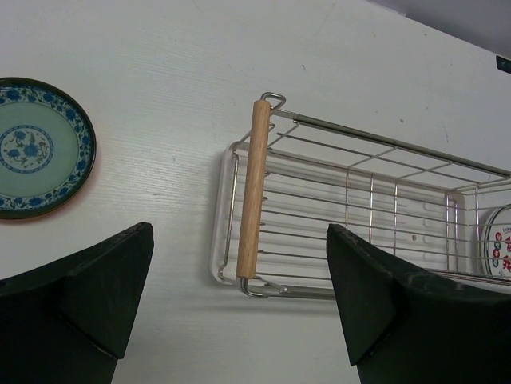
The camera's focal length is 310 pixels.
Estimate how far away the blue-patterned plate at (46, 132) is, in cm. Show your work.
True size ≈ 14.0 cm
Edge pixels: (47, 85), (47, 211)
Size in the image = 211 - 85 = 126 px
Depth = focal length × true size / size in the image = 310 × 14.0 / 126 = 34.4 cm
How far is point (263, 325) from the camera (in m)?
0.419
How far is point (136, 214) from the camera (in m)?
0.385
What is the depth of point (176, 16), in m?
0.439
